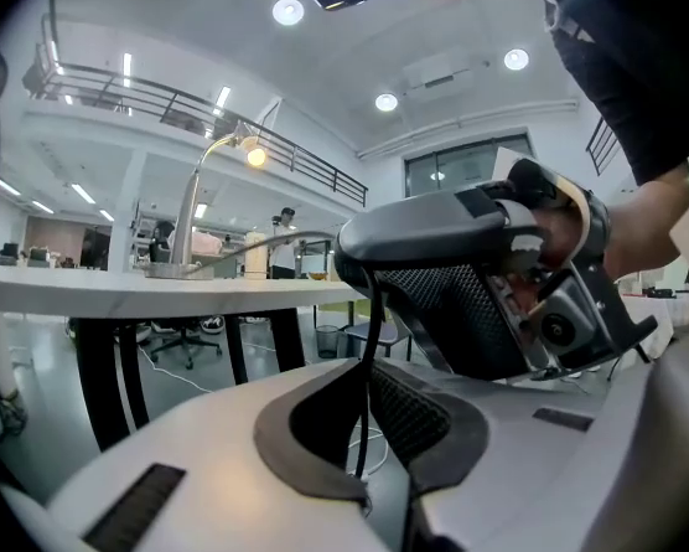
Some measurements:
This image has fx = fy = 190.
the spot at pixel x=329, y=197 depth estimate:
3.92 meters
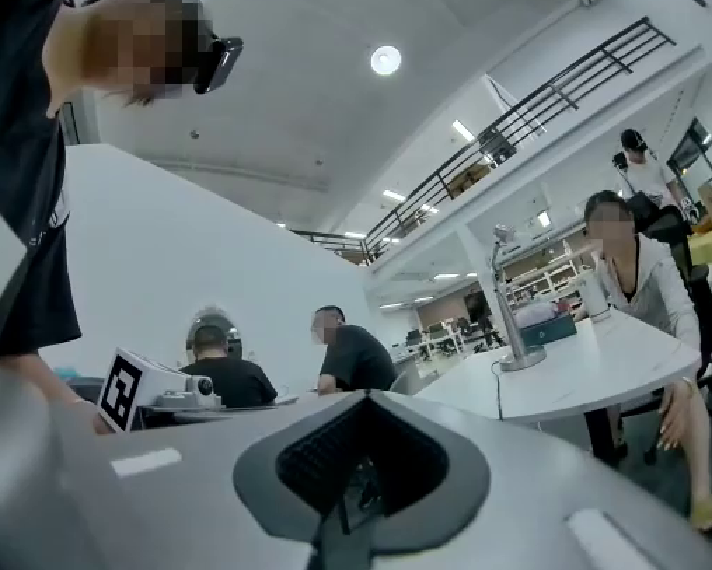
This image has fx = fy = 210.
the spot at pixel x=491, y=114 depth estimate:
3.75 meters
